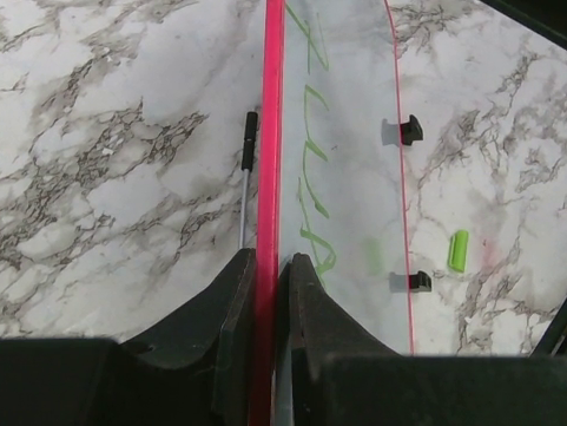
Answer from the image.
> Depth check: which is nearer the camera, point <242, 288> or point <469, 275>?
That would be point <242, 288>.
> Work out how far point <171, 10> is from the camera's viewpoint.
Roughly 43 cm from the viewpoint.
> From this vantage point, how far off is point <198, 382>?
6 cm or so.
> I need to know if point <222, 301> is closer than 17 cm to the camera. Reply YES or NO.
YES
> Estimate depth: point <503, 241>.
I'd say 48 cm.
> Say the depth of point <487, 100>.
About 52 cm from the camera.
